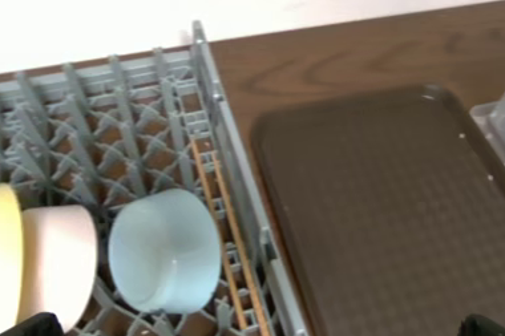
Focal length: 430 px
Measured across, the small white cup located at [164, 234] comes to 10 cm.
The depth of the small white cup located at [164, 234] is 36 cm.
